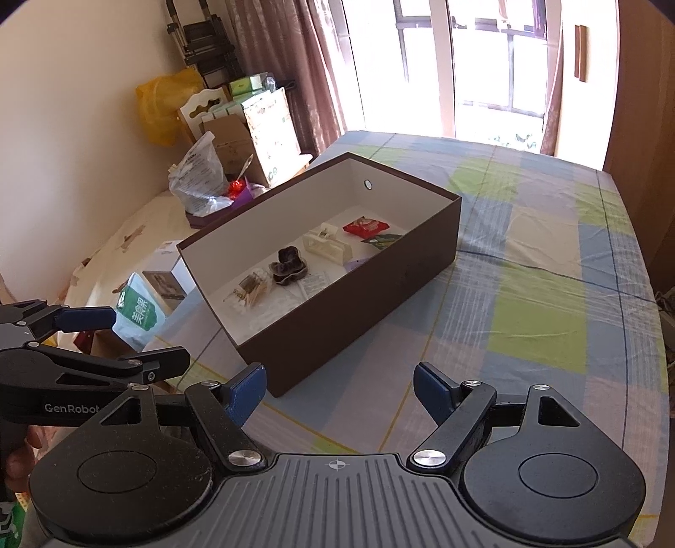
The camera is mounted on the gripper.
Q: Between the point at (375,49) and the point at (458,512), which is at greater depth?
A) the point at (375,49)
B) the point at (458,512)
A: A) the point at (375,49)
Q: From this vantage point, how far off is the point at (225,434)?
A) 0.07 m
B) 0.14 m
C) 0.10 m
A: A) 0.07 m
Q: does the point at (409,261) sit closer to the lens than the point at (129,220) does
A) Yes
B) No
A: A) Yes
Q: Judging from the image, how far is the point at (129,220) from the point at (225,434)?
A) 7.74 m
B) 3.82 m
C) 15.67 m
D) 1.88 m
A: D) 1.88 m
